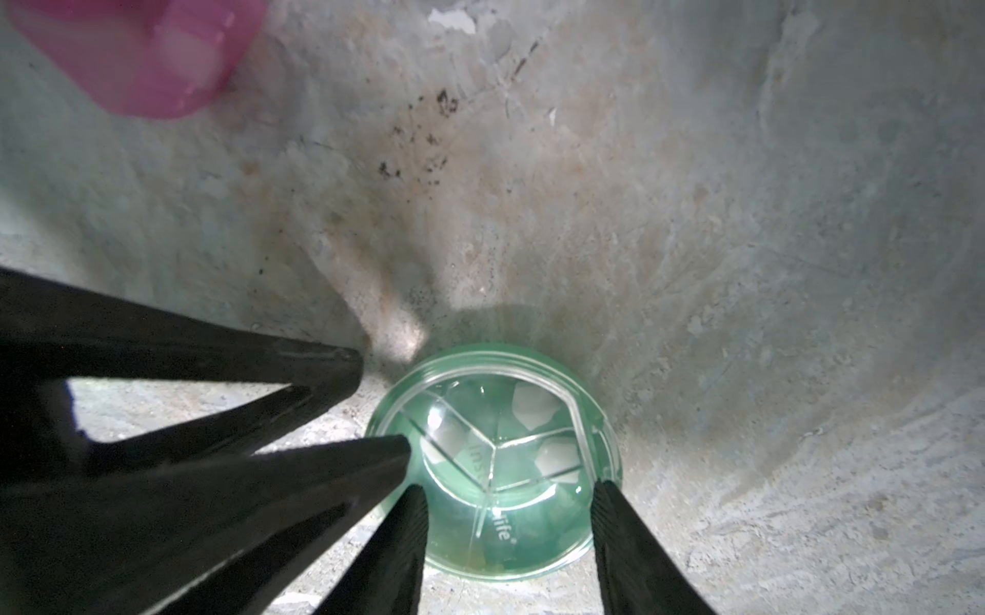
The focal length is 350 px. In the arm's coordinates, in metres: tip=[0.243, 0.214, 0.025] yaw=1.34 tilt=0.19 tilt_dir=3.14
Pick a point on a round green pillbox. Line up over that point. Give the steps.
Round green pillbox: at (496, 426)
Where the gripper would land: (502, 457)
Error right in the picture ≈ -0.001 m
Error up in the picture ≈ 0.010 m
Picture right, in the arm's axes = (cos(yaw), sin(yaw)) = (cos(1.34), sin(1.34)) = (0.229, 0.973)
Picture up, in the arm's axes = (-sin(yaw), cos(yaw)) = (-0.973, 0.229)
Move = error right * picture right + error up * picture up = -0.001 * (0.229, 0.973) + 0.010 * (-0.973, 0.229) = (-0.010, 0.001) m
Target = tip + move = (0.243, 0.214) + (-0.010, 0.001) = (0.233, 0.215) m
Length of the move = sqrt((-0.010)^2 + 0.001^2) = 0.010 m
Lined up already (within 0.02 m)? 0.010 < 0.02, so yes
